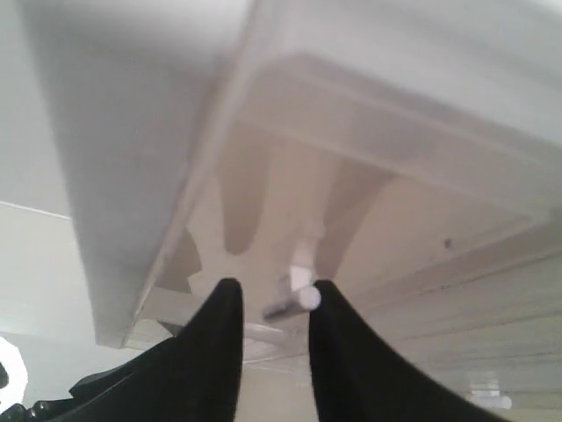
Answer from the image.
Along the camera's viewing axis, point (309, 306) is 0.11 meters out.
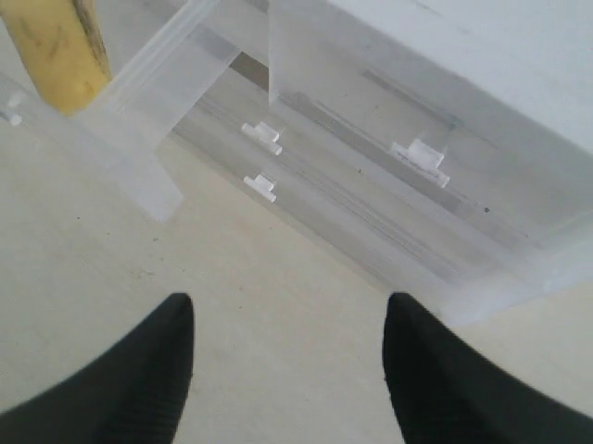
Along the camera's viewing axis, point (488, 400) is 0.07 meters out.
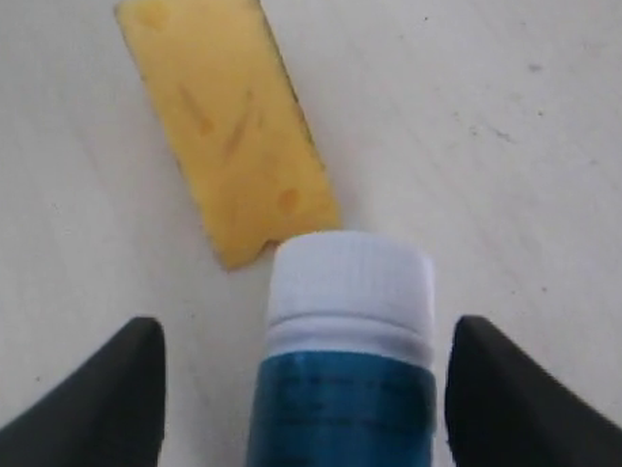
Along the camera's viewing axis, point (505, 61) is 0.21 meters out.
